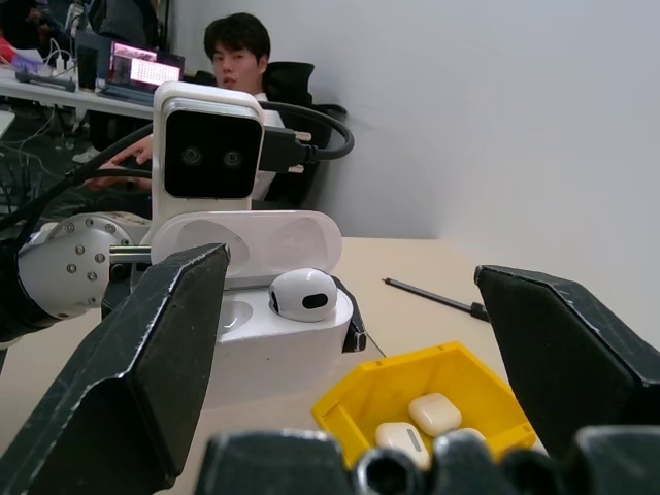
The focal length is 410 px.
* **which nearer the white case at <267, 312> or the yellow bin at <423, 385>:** white case
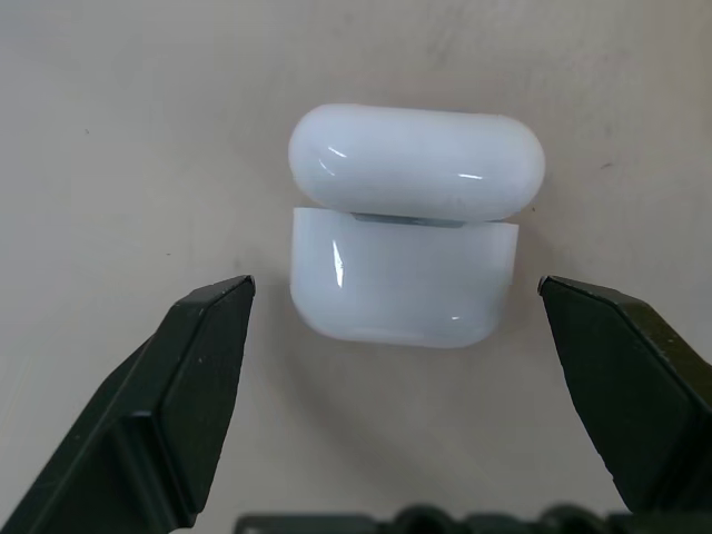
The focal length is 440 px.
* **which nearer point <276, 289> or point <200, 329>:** point <200, 329>
